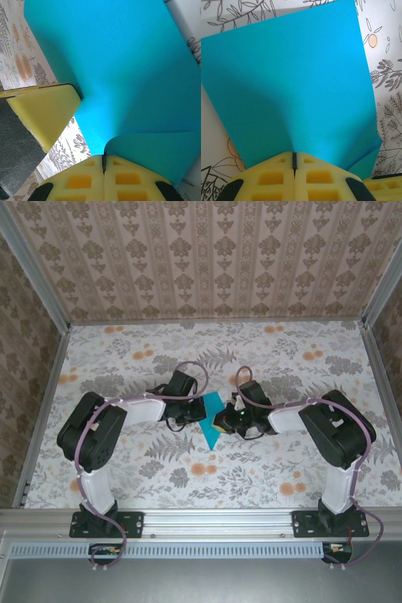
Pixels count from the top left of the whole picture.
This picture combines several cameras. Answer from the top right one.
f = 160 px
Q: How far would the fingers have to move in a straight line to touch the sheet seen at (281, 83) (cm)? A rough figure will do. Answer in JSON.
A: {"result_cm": 4}
